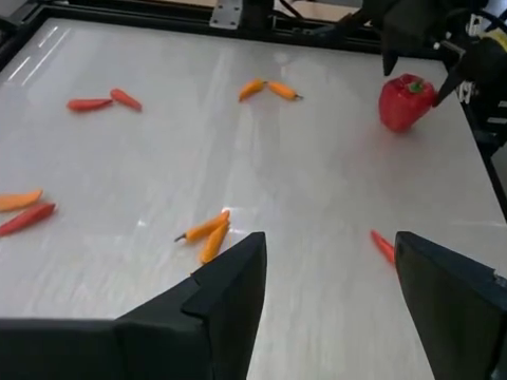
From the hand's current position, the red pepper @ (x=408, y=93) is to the right.
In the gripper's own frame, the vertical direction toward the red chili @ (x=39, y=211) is down.
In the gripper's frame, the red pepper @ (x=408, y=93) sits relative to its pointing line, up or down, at 2.5 cm up.
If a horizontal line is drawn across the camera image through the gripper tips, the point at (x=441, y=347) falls below it.
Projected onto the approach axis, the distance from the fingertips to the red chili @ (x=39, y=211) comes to 23.9 cm.
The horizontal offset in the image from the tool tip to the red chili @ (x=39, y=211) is 29.1 cm to the left.
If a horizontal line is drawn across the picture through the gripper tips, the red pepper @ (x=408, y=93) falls above it.
